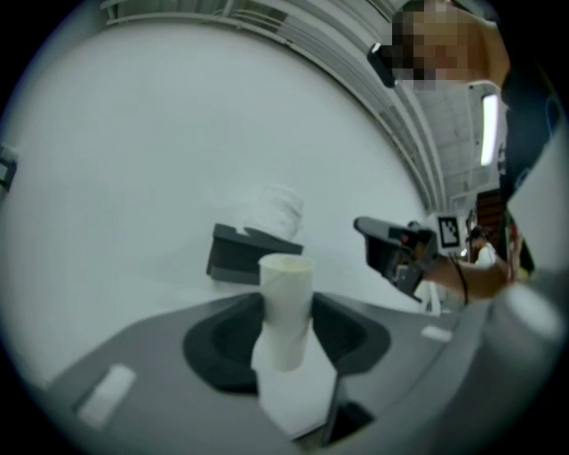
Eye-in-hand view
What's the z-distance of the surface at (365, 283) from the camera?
19.9 inches.

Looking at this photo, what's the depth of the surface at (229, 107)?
12.3 inches.

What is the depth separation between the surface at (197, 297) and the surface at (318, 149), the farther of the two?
9.3 inches.

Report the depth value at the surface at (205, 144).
10.8 inches.

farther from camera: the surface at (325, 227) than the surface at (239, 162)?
Yes.

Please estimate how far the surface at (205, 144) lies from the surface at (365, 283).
29.2 inches.

